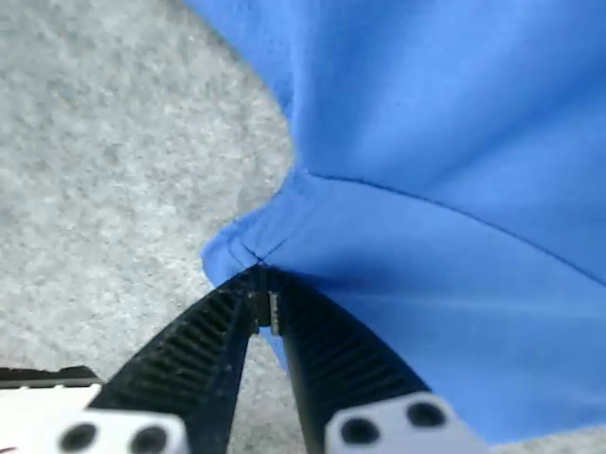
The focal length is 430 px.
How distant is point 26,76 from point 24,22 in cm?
1.2

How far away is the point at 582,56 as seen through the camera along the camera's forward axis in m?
0.08

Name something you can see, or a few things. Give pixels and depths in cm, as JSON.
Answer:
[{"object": "blue shirt", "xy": [454, 142], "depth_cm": 9.7}]

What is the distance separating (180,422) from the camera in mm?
76

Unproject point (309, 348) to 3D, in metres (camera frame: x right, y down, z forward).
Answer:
(0.003, 0.029, 0.097)

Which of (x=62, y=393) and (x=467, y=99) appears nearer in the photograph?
(x=467, y=99)

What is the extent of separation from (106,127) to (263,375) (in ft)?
0.31

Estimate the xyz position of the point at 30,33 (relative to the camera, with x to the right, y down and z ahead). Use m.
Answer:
(-0.058, -0.041, 0.093)

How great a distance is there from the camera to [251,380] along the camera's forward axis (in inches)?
5.91

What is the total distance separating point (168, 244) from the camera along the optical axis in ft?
0.40

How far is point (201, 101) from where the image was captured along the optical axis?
9.7 cm

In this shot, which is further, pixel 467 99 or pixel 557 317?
pixel 557 317

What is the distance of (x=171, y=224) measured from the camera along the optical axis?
0.384 feet

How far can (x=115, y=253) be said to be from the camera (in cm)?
12.6

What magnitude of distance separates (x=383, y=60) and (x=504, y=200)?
4.5cm

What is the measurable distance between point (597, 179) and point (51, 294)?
15.5 centimetres

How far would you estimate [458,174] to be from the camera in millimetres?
101

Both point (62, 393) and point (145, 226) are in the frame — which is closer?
point (145, 226)
